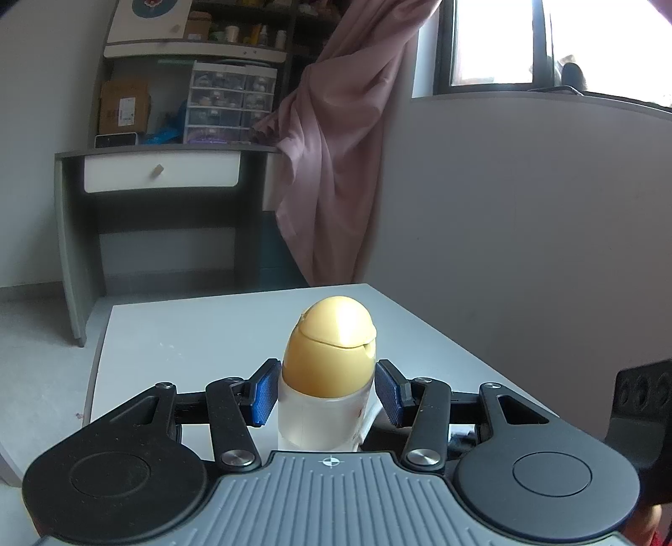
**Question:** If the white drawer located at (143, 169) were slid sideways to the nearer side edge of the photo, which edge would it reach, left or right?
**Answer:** left

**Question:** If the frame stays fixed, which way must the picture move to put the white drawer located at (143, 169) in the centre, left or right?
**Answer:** right

